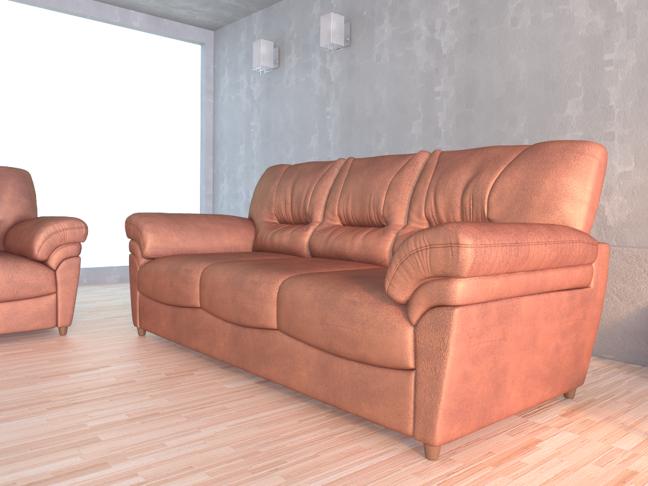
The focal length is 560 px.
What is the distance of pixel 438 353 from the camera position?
148 cm

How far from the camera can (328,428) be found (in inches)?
69.2

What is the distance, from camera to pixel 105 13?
494 centimetres

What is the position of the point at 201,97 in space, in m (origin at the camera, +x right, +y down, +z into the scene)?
(-1.24, -1.47, 5.68)

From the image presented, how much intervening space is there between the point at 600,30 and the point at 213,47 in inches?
153

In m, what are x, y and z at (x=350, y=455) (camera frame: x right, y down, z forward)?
(0.07, 0.59, 1.56)

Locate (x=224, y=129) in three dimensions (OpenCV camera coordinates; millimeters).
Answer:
(-975, -1118, 5523)

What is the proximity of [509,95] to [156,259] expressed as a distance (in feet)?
7.06

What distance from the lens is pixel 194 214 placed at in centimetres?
316

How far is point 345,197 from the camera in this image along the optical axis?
2.74 meters

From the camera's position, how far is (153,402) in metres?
1.96

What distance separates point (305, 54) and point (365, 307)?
3388 millimetres

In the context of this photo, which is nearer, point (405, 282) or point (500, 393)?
point (405, 282)

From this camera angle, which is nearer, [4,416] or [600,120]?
[4,416]

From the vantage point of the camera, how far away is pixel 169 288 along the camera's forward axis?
2597 mm

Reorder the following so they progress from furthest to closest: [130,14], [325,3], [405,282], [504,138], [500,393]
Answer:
[130,14] → [325,3] → [504,138] → [500,393] → [405,282]

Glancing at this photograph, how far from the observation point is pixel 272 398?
2.02 m

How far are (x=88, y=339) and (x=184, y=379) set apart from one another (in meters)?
0.92

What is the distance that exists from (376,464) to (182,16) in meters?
4.83

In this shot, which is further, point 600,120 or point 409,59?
point 409,59

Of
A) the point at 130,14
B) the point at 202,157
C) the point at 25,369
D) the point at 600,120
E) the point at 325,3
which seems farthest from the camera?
the point at 202,157

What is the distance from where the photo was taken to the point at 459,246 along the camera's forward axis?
1.41 m

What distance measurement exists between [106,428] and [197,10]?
430 centimetres
